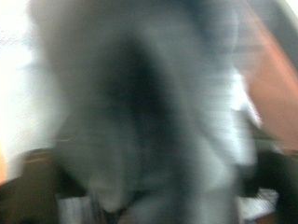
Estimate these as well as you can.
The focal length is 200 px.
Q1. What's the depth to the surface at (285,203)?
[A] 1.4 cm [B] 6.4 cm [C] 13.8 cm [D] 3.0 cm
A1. B

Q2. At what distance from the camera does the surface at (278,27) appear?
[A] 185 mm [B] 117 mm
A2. A

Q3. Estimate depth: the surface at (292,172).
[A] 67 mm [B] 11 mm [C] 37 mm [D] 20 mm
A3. A

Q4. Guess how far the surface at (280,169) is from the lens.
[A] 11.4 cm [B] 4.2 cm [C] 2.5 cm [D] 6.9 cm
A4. D

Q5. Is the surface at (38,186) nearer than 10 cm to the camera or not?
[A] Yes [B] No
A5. A

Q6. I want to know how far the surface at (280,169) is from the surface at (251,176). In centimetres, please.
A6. 1.0 cm

